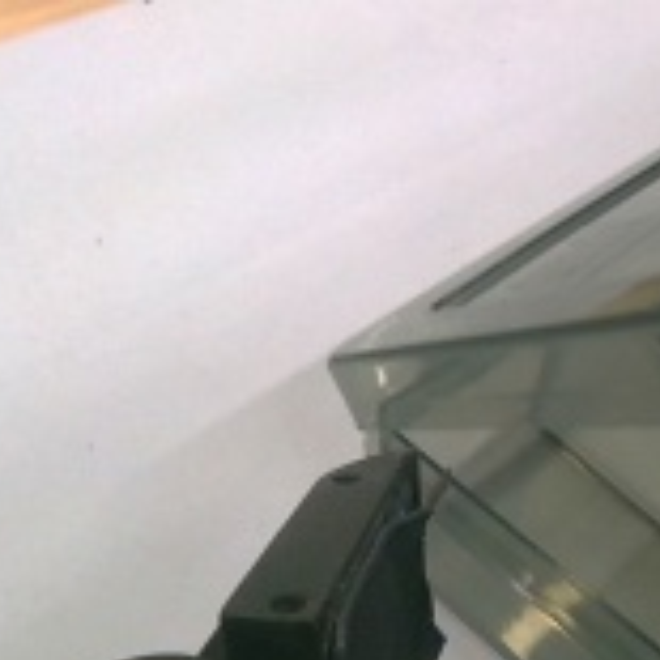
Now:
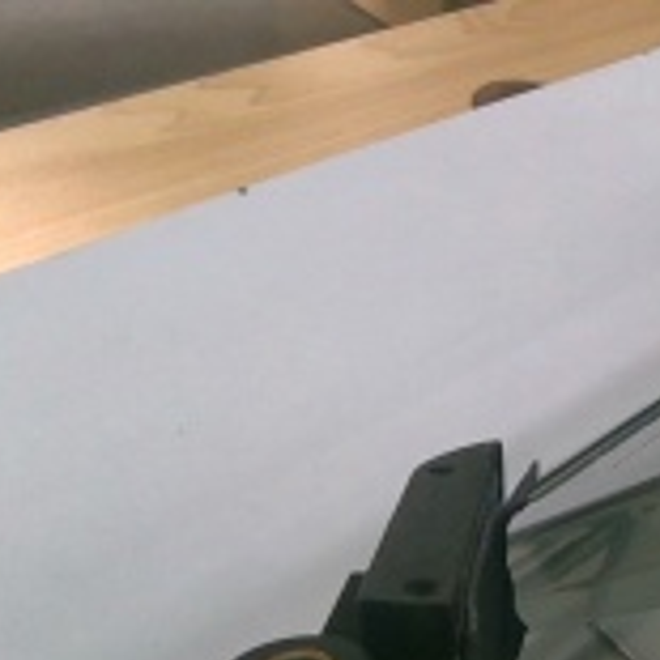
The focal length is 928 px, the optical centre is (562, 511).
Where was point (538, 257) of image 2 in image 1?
[468, 71]
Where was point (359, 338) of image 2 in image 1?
[284, 150]
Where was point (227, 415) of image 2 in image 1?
[148, 225]
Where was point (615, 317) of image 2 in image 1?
[550, 131]
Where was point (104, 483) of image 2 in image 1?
[21, 293]
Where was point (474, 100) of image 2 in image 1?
out of view
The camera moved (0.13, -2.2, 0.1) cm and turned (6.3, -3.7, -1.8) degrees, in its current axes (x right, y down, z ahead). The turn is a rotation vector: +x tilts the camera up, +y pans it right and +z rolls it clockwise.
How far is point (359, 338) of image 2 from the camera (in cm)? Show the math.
Match in image 1: (284, 150)
Lens distortion: small
Corrected for the turn = (284, 150) rotated by (-6.3, 3.7, 1.8) degrees = (366, 261)
Shift in y = 261 - 338 = -77 px
Pixels from centre = 261 - 511 = -250 px
Depth = (focal length * move down - pixels from centre * move ahead) / shift = (928 * (-2.2) - (-250) * 0.1) / (-77) = (-2041.6 - (-25)) / (-77) = -2016.6 / (-77) = 26.2 cm
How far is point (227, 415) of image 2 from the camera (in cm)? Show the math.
Match in image 1: (148, 225)
Lens distortion: small
Corrected for the turn = (148, 225) rotated by (-6.3, 3.7, 1.8) degrees = (235, 328)
Shift in y = 328 - 415 = -87 px
Pixels from centre = 328 - 511 = -183 px
Depth = (focal length * move down - pixels from centre * move ahead) / shift = (928 * (-2.2) - (-183) * 0.1) / (-87) = (-2041.6 - (-18.3)) / (-87) = -2023.3 / (-87) = 23.3 cm
